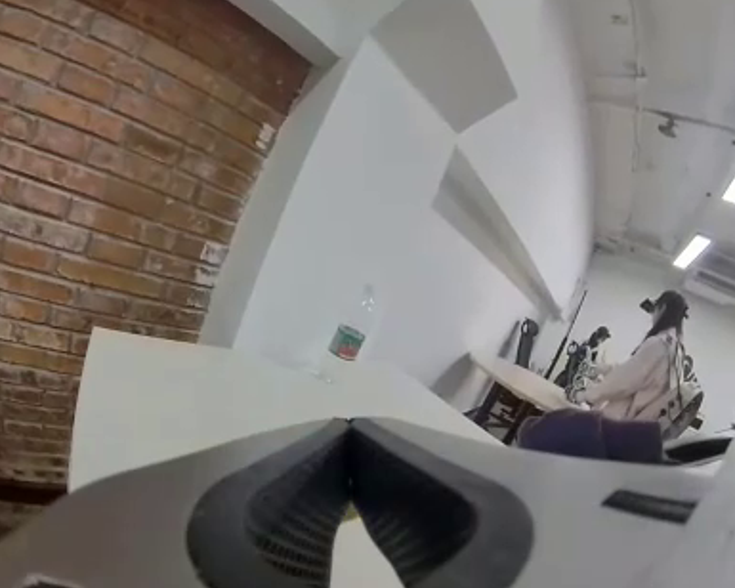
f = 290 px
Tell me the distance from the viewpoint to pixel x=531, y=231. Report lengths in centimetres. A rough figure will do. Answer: 172 centimetres
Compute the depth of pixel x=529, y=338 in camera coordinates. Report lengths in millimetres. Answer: 3160 millimetres
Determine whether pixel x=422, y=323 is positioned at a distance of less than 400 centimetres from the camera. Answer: yes
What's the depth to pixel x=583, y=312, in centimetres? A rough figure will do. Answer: 437 centimetres
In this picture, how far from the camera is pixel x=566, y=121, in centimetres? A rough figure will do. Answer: 173 centimetres
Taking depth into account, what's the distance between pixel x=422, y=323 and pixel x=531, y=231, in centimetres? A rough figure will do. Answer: 97 centimetres
